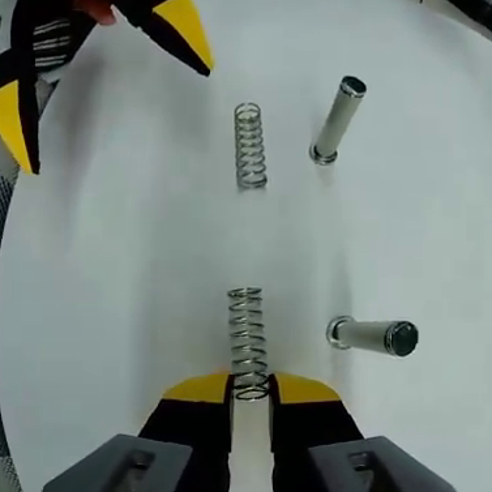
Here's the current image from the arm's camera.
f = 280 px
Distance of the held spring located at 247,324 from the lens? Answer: 13 cm
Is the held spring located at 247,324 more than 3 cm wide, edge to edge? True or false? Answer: False
